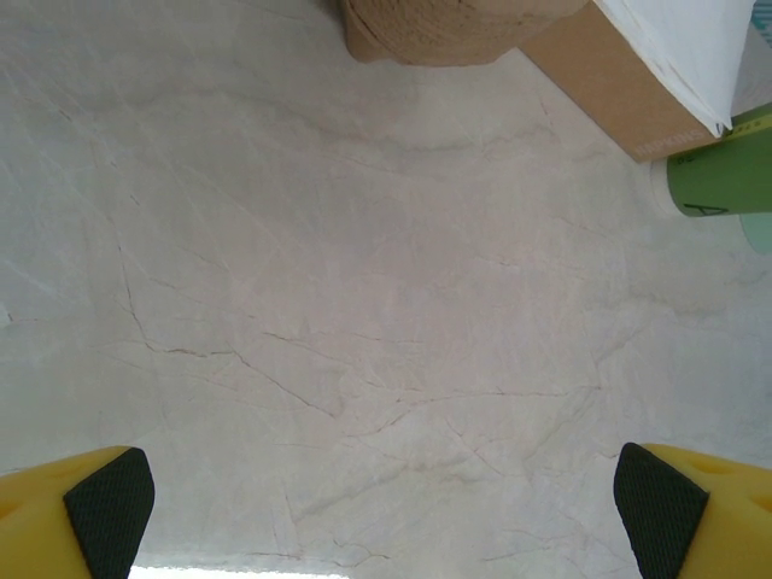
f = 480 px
Does the TCP fall short of the green cup at [721, 177] after 7 inches along its heading? Return a boolean.
=> True
Is the green cup at [721, 177] found on the right side of the jaws from the camera's view? Return a boolean.
=> True
